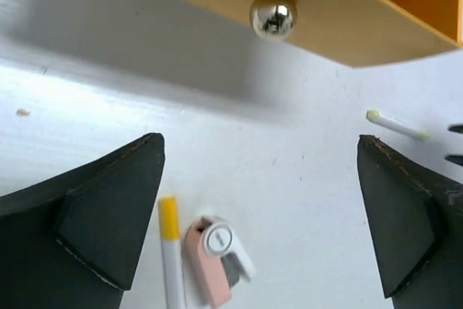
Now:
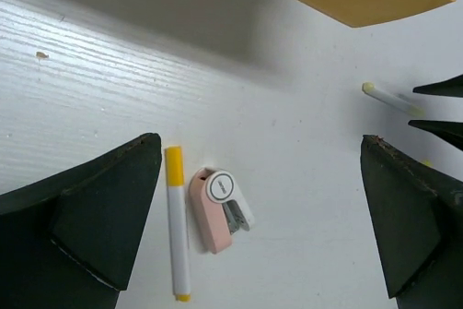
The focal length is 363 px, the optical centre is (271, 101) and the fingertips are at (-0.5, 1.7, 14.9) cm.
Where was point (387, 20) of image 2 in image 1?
[391, 63]
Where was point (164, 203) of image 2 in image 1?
[159, 257]
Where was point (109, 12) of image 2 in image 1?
[95, 60]
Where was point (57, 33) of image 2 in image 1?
[39, 88]
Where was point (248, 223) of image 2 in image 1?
[249, 275]
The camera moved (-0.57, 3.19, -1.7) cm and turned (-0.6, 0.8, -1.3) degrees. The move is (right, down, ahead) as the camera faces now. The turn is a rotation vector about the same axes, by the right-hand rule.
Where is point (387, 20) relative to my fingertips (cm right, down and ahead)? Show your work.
Match in image 1: (391, 63)
Lens distortion: small
With the camera's turn undone = (391, 63) rotated by (0.6, -0.8, 1.3) degrees = (386, 62)
Shift in y = 62 − 20 = 42 px
Pixels from centre = 62 − 101 = -39 px
Depth = (focal length × move down − pixels from centre × move ahead) ÷ shift = (363 × 3.19 − (-39) × (-1.7)) ÷ 42 = (1157.97 − 66.3) ÷ 42 = 1091.67 ÷ 42 = 26.0 cm
Right of the camera = (x − centre x) × depth ÷ focal length = (387 − 271) × 26.0 ÷ 363 = 8.3 cm
Down from the camera = (y − centre y) × depth ÷ focal length = (20 − 101) × 26.0 ÷ 363 = -5.8 cm
From the fingertips = (right, down, depth) − fingertips = (8.3, -5.8, 26.0) − (-0.5, 1.7, 14.9) = (8.8, -7.5, 11.1) cm
If I closed now, would that point be between the fingertips? no
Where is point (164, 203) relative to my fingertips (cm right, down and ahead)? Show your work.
Match in image 1: (159, 257)
Lens distortion: small
With the camera's turn undone = (159, 257) rotated by (0.6, -0.8, 1.3) degrees = (150, 251)
Shift in y = 251 − 203 = 48 px
Pixels from centre = 251 − 101 = 150 px
Depth = (focal length × move down − pixels from centre × move ahead) ÷ shift = (363 × 3.19 − 150 × (-1.7)) ÷ 48 = (1157.97 − (-255)) ÷ 48 = 1412.97 ÷ 48 = 29.4 cm
Right of the camera = (x − centre x) × depth ÷ focal length = (164 − 271) × 29.4 ÷ 363 = -8.7 cm
Down from the camera = (y − centre y) × depth ÷ focal length = (203 − 101) × 29.4 ÷ 363 = 8.3 cm
From the fingertips = (right, down, depth) − fingertips = (-8.7, 8.3, 29.4) − (-0.5, 1.7, 14.9) = (-8.2, 6.6, 14.5) cm
If I closed now, would that point be between the fingertips? no
